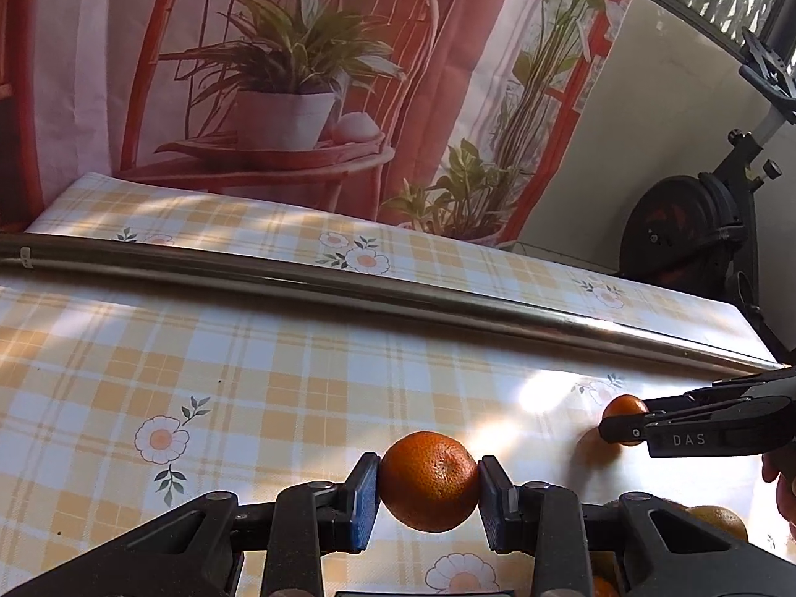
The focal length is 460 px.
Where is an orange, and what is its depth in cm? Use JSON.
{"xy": [426, 476], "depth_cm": 13.2}
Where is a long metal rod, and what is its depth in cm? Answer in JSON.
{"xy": [502, 323], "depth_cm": 35.2}
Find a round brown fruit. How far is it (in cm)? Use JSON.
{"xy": [625, 404], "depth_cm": 30.9}
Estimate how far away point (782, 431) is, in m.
0.182
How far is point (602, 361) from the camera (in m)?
0.391
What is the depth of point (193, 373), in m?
0.256
